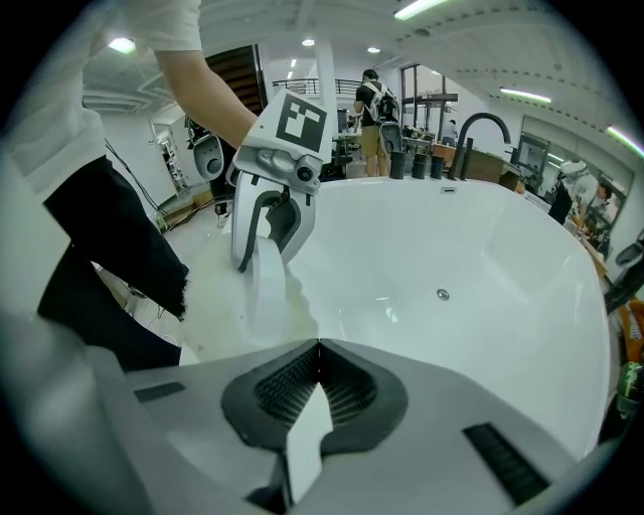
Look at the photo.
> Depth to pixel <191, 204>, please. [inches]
The depth is 82.0 in.
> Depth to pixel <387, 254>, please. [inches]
The depth is 20.9 in.
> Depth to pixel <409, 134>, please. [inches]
The depth is 81.4 in.
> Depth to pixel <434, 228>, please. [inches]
The depth is 20.4 in.
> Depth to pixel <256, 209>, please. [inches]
The depth is 6.0 in.
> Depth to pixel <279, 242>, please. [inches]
The depth is 7.1 in.
